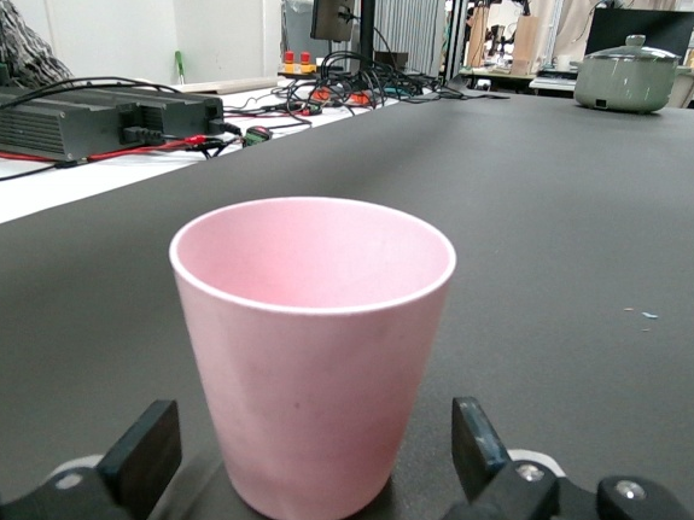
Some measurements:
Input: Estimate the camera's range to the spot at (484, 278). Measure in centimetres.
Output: 29.9
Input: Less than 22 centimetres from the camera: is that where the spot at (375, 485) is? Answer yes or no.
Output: yes
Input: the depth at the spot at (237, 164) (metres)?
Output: 0.531
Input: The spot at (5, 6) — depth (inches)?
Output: 51.6
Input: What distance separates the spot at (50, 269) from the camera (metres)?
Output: 0.282
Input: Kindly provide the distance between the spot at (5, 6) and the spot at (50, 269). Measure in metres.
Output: 1.485
